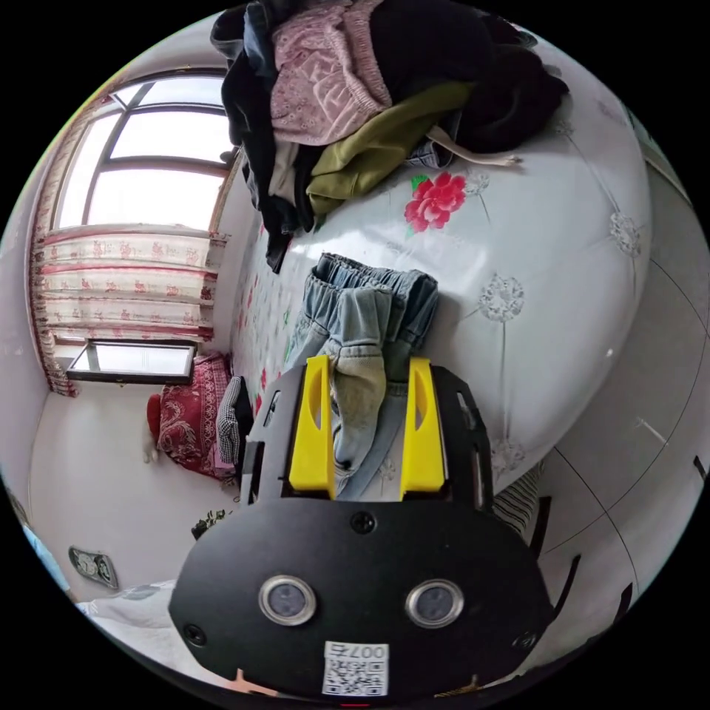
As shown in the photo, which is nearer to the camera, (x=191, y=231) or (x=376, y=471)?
(x=376, y=471)

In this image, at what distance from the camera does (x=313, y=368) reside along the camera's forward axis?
10.5cm

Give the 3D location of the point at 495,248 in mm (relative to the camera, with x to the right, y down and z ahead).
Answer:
(88, -71, 101)

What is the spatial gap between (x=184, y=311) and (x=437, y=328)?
174.2 centimetres

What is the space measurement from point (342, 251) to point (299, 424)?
0.245 metres

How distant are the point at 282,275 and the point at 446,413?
1.690 feet

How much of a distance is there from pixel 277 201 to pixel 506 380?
1.656ft

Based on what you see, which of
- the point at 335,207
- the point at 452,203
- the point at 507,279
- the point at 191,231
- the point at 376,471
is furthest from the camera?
the point at 191,231

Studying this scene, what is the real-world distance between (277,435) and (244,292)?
137.3cm

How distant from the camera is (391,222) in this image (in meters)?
0.181

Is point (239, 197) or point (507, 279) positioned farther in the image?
point (239, 197)

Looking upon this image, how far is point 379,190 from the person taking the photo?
0.640 feet

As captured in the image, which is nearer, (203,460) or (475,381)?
(475,381)

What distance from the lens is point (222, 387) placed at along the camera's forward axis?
1323 millimetres

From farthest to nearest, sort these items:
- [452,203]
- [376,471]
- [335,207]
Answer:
[335,207]
[376,471]
[452,203]

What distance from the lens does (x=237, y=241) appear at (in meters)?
1.159

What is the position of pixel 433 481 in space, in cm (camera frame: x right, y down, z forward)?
(2.5, 3.8, 5.8)

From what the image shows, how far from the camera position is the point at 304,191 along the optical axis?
25.6cm

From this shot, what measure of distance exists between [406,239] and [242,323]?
121.9 cm

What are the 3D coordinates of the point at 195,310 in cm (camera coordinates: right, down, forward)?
(-120.4, -39.3, 124.8)

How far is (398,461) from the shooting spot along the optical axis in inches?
6.27

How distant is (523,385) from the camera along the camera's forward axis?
9.2cm

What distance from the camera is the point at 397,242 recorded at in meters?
0.174
